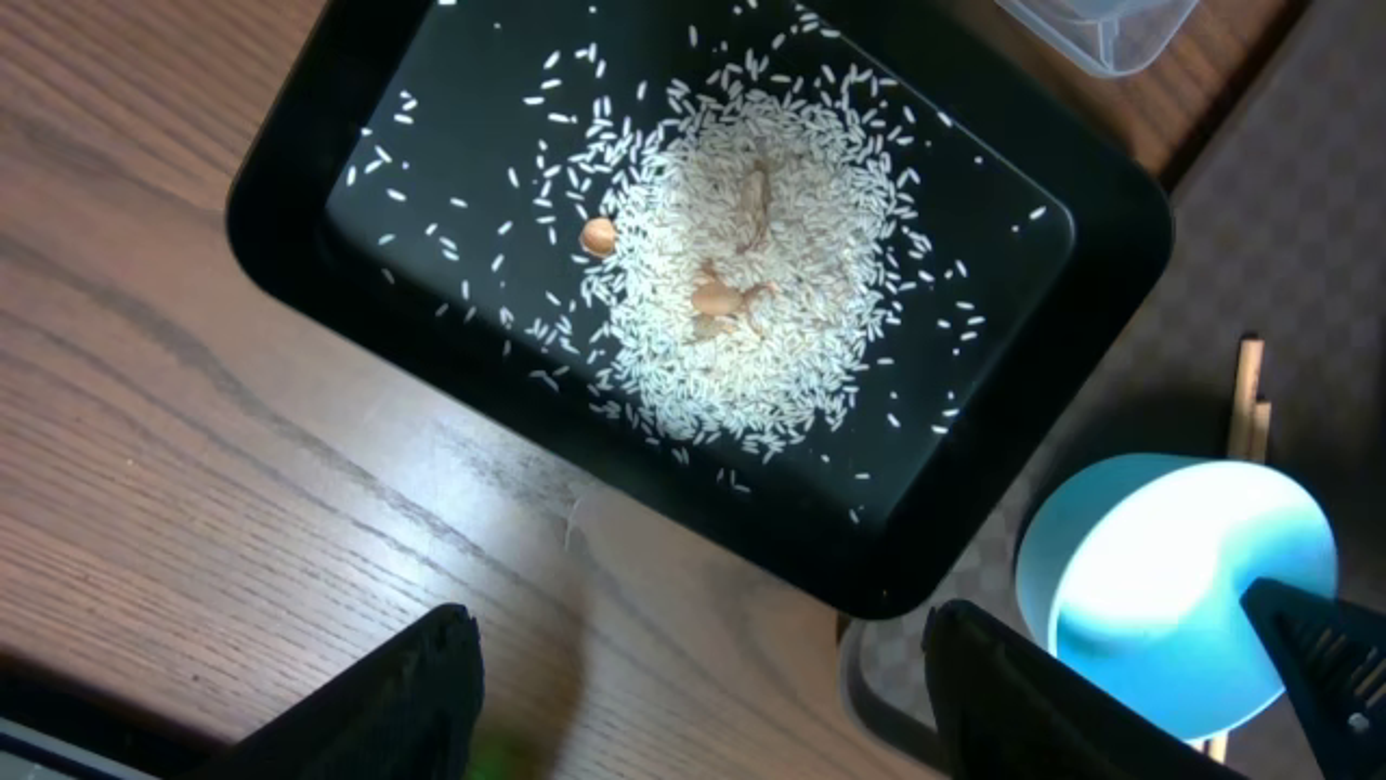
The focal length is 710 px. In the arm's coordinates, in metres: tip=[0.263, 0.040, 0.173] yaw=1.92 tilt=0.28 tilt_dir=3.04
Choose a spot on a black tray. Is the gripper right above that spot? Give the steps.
Black tray: at (1008, 159)
Spot straight below the gripper: (635, 384)
Error right in the image: about 0.143 m
Error up in the image: about 0.087 m
Image right, in the arm's axes = (cos(yaw), sin(yaw)) = (cos(1.92), sin(1.92)) = (-0.342, 0.940)
Image up, in the arm's axes = (-sin(yaw), cos(yaw)) = (-0.940, -0.342)
Move = error right * image right + error up * image up = 0.143 * (-0.342, 0.940) + 0.087 * (-0.940, -0.342) = (-0.131, 0.105) m
Target = tip + move = (0.263, 0.040) + (-0.131, 0.105) = (0.132, 0.145) m
Distance to move = sqrt((-0.131)^2 + 0.105^2) = 0.168 m
Lined up (within 0.02 m)? 0.168 >= 0.02, so no
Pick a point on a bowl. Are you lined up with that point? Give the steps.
Bowl: at (1157, 534)
Spot straight below the gripper: (635, 384)
Error right in the image: about 0.224 m
Error up in the image: about -0.067 m
Image right, in the arm's axes = (cos(yaw), sin(yaw)) = (cos(1.92), sin(1.92)) = (-0.342, 0.940)
Image up, in the arm's axes = (-sin(yaw), cos(yaw)) = (-0.940, -0.342)
Move = error right * image right + error up * image up = 0.224 * (-0.342, 0.940) + (-0.067) * (-0.940, -0.342) = (-0.014, 0.233) m
Target = tip + move = (0.263, 0.040) + (-0.014, 0.233) = (0.249, 0.273) m
Distance to move = sqrt((-0.014)^2 + 0.233^2) = 0.233 m
Lined up (within 0.02 m)? 0.233 >= 0.02, so no
